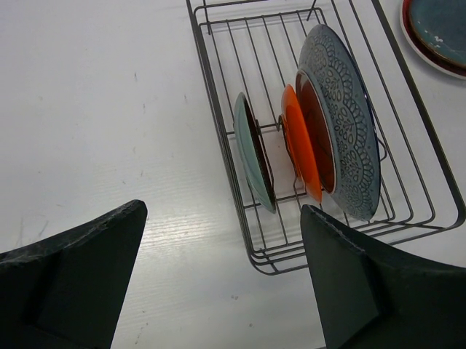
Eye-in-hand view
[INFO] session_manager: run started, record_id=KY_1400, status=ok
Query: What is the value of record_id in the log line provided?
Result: The value of record_id is KY_1400.
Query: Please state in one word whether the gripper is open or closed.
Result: Open
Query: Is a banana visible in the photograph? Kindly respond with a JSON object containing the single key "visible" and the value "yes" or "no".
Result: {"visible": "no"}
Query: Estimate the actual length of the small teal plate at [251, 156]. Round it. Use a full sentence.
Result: A ruler laid along the small teal plate at [251, 156] would read about 12 centimeters.
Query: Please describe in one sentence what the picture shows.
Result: The picture shows two dark gripper fingers in front of a wire rack holding several upright plates on a white surface, with further round dishware partly visible at the upper right.
